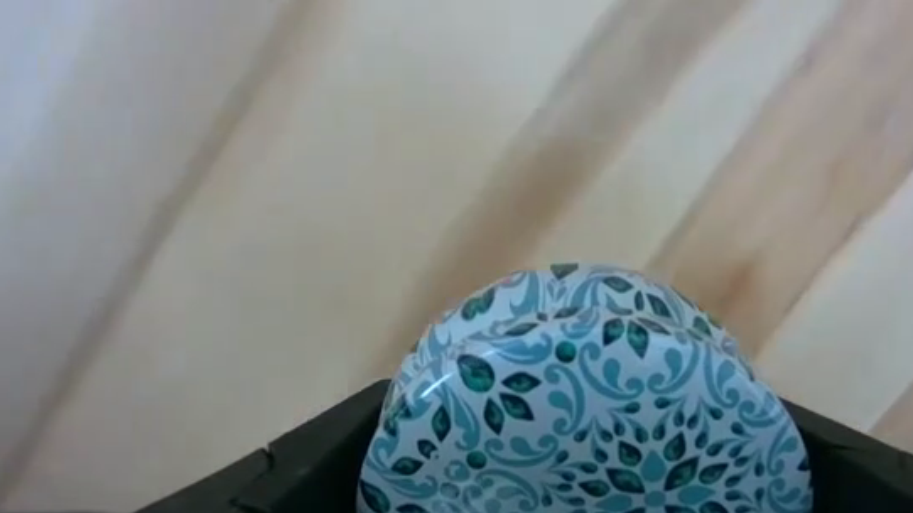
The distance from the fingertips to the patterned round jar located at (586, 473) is 39 mm.
